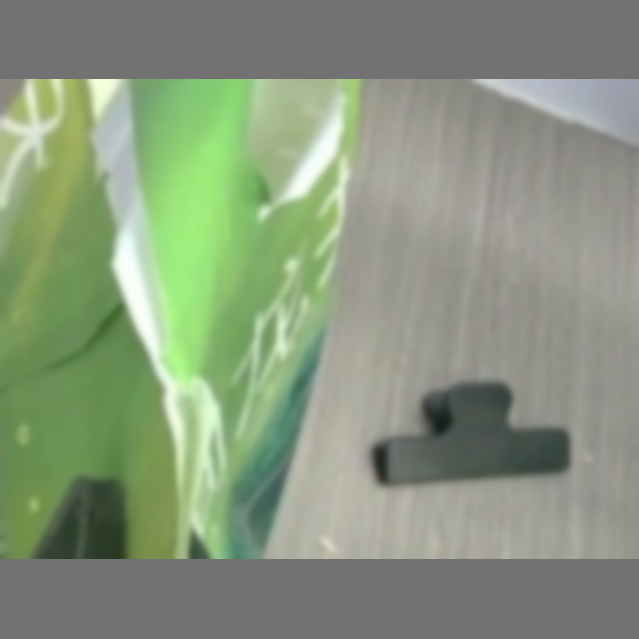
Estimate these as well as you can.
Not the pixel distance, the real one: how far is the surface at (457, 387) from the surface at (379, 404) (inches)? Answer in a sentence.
As the crow flies, the surface at (457, 387) to the surface at (379, 404) is 1.4 inches.
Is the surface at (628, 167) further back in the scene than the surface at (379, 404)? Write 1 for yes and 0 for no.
1
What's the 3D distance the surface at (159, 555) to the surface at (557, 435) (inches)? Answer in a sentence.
Going straight from the surface at (159, 555) to the surface at (557, 435) covers 16.0 inches.
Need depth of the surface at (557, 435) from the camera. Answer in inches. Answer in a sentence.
The z-distance from the camera to the surface at (557, 435) is 19.1 inches.
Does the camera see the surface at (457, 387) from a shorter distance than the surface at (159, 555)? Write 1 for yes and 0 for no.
0
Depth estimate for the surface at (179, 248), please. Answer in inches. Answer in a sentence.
The estimated depth of the surface at (179, 248) from the camera is 4.3 inches.
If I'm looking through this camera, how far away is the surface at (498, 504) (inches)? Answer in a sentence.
In camera coordinates, the surface at (498, 504) has a depth of 18.4 inches.
